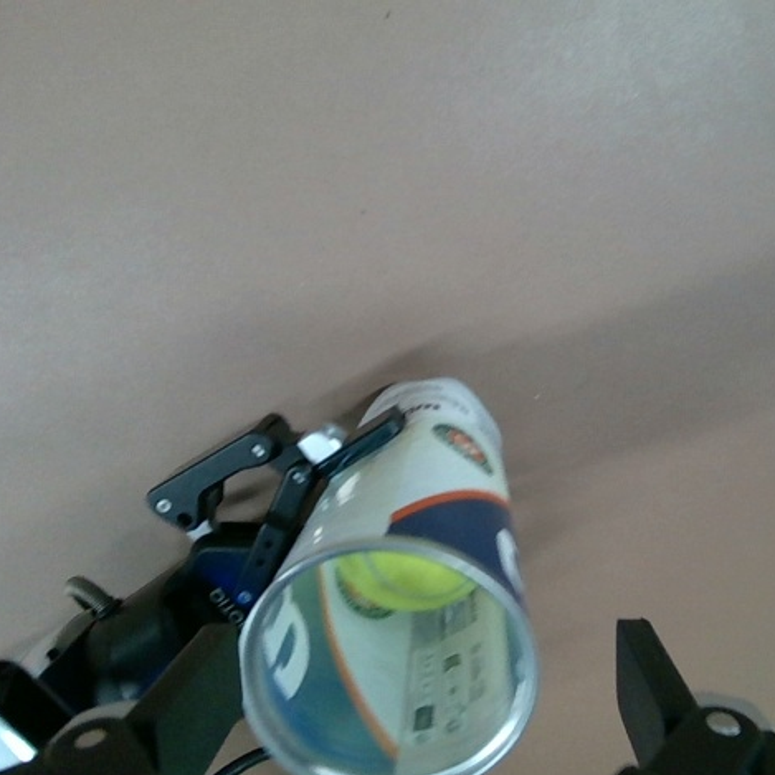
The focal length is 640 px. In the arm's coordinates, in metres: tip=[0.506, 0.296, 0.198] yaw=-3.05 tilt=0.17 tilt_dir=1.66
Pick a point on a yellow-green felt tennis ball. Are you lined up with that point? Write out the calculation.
Yellow-green felt tennis ball: pixel (385, 579)
Going straight down, the gripper lands at: (448, 402)
Gap right in the picture ~ -0.021 m
Gap up in the picture ~ -0.029 m
Picture right, in the arm's axes = (cos(yaw), sin(yaw)) = (cos(-3.05), sin(-3.05)) = (-0.996, -0.091)
Picture up, in the arm's axes = (-sin(yaw), cos(yaw)) = (0.091, -0.996)
Move = gap right * picture right + gap up * picture up = -0.021 * (-0.996, -0.091) + (-0.029) * (0.091, -0.996) = (0.018, 0.031) m
Target = tip + move = (0.506, 0.296) + (0.018, 0.031) = (0.524, 0.327) m
Length of the move = sqrt(0.018**2 + 0.031**2) = 0.036 m
Lined up (within 0.02 m)? 0.036 >= 0.02, so no
